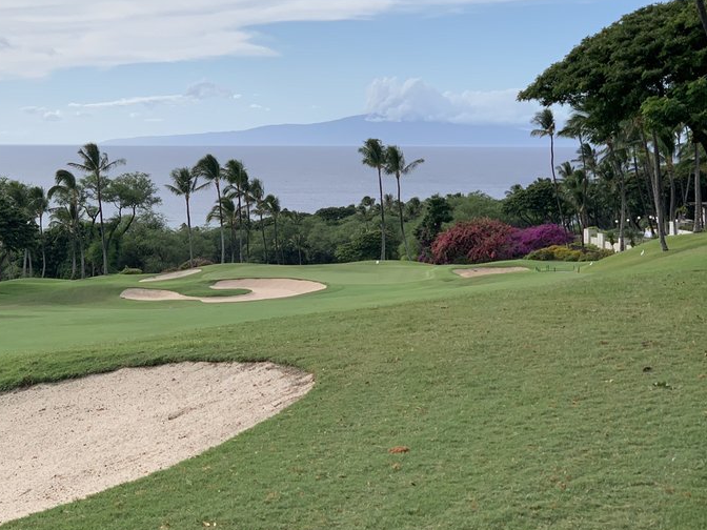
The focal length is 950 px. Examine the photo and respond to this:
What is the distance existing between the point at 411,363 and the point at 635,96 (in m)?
24.5

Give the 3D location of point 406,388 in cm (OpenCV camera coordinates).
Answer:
(70, 163, 1262)

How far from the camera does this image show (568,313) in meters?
16.0

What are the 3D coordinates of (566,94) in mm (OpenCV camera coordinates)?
(8363, -6720, 37328)

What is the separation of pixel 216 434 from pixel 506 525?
16.7ft

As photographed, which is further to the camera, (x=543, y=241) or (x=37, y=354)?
(x=543, y=241)

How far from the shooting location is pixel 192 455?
37.8 ft

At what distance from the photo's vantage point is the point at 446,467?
383 inches

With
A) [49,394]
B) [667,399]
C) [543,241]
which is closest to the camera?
[667,399]

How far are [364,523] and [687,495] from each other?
2911 millimetres

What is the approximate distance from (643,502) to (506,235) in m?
61.0

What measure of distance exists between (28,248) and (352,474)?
7281 centimetres

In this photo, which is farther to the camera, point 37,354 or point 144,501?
point 37,354

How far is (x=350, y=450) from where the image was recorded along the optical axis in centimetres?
1053

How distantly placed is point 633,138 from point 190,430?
5076cm

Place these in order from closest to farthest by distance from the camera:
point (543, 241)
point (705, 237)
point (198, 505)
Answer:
1. point (198, 505)
2. point (705, 237)
3. point (543, 241)

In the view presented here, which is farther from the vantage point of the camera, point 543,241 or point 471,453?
point 543,241

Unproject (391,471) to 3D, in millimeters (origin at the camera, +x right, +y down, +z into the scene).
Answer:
(389, 2108, 9787)

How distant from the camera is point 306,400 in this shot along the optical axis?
1273cm

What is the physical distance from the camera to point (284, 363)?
14876mm

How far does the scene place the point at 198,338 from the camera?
1800cm

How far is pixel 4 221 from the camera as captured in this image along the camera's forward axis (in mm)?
69249

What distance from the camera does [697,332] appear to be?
13.8 metres
